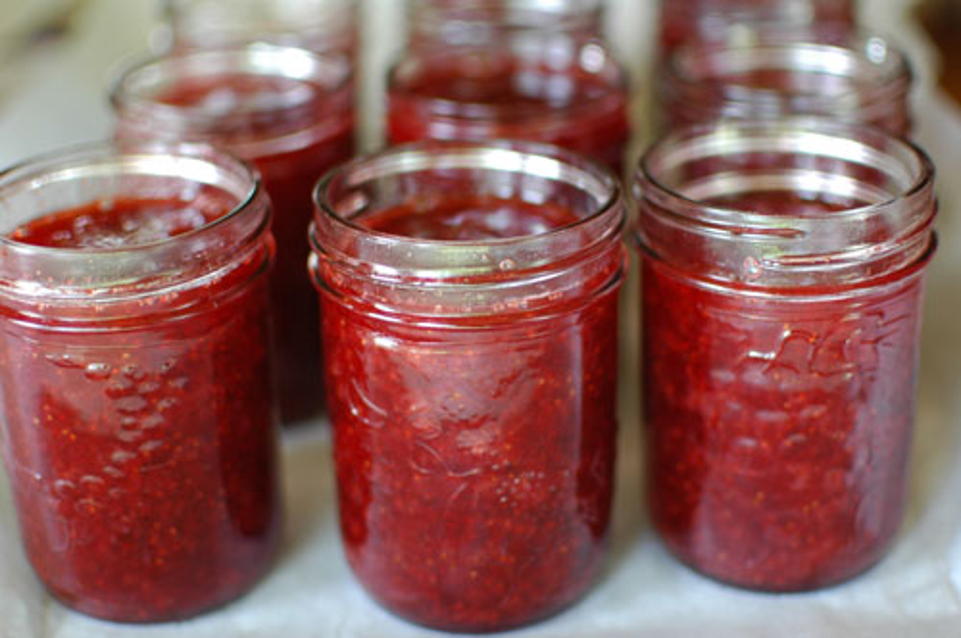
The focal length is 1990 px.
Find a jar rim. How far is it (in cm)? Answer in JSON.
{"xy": [468, 260], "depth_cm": 42.3}
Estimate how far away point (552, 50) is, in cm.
58.4
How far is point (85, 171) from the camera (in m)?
0.484
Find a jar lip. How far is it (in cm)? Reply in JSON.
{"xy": [468, 160], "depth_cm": 48.6}
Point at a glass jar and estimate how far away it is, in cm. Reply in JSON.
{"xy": [783, 344], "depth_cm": 44.1}
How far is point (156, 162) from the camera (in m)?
0.487
